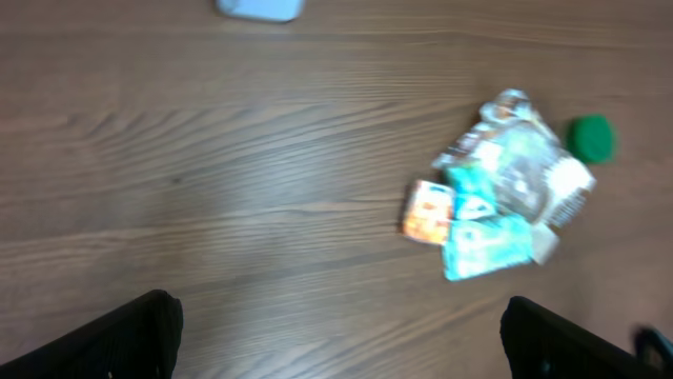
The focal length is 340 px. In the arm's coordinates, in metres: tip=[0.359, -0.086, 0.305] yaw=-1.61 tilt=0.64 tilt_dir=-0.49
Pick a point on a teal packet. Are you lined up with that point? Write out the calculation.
Teal packet: pixel (489, 245)
Where the gripper would land if lowered straight down: (253, 248)
Offset right in the picture ≈ 0.302 m
Offset up in the picture ≈ 0.002 m
Picture right, in the arm's axes = (cos(yaw), sin(yaw)) = (cos(-1.61), sin(-1.61)) = (-0.039, -0.999)
Picture up, in the arm's axes = (-sin(yaw), cos(yaw)) = (0.999, -0.039)
Move = offset right · picture right + offset up · picture up = 0.302 · (-0.039, -0.999) + 0.002 · (0.999, -0.039) = (-0.010, -0.302) m
Goal = tip + move = (0.359, -0.086) + (-0.010, -0.302) = (0.349, -0.388) m
Length of the move = √((-0.010)² + (-0.302)²) = 0.302 m
Lined up (within 0.02 m)? 0.302 ≥ 0.02, so no
